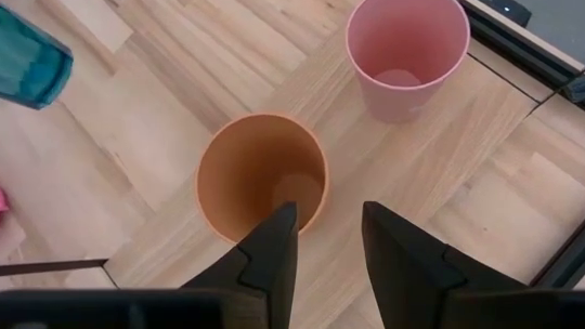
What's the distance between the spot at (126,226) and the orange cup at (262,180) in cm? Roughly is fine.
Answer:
20 cm
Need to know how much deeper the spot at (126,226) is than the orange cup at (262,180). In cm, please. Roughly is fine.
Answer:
10 cm
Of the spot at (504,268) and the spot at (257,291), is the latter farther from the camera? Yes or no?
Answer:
No
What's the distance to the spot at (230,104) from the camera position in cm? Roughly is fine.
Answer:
42 cm
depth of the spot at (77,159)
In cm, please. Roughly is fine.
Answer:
45 cm
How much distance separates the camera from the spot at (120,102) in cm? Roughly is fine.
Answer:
45 cm
